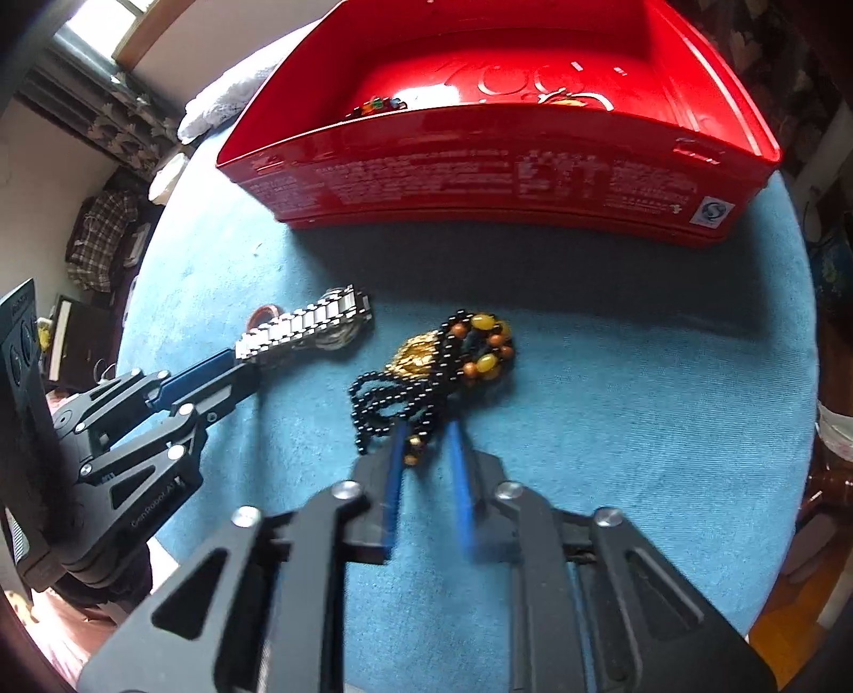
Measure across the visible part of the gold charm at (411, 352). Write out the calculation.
True size ≈ 1.7 cm
Edge pixels: (407, 377), (414, 336)
Apparent size = √((414 - 407)² + (377 - 336)²) = 42 px
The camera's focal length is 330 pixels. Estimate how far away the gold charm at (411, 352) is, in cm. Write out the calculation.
Depth = focal length · true size / apparent size = 330 · 1.7 / 42 = 13.4 cm
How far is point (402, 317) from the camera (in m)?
0.145
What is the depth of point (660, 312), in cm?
11.2
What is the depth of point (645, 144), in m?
0.070
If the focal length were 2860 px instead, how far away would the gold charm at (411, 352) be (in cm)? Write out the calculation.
Depth = focal length · true size / apparent size = 2860 · 1.7 / 42 = 115.8 cm
